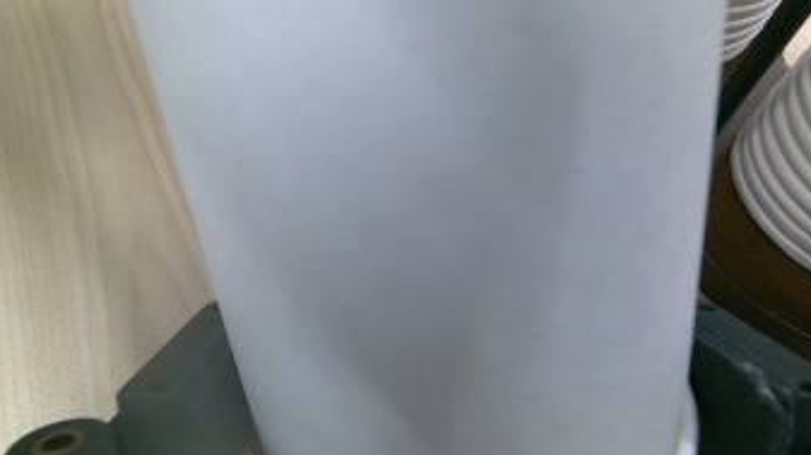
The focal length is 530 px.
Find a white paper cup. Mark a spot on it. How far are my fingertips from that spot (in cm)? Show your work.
Where the fingertips would meet: at (447, 318), depth ≈ 11.2 cm
White paper cup: at (444, 152), depth ≈ 4.5 cm
Ahead = object depth - fingertip depth = 4.5 - 11.2 = -6.7 cm
Right of the fingertips ≈ -0.6 cm
Down from the fingertips ≈ -1.8 cm
Total distance = √(ahead² + right² + down²) = √((-6.7)² + (-0.6)² + (-1.8)²) = 7.0 cm
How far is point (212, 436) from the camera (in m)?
0.072
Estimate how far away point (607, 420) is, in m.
0.060
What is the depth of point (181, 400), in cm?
6.6
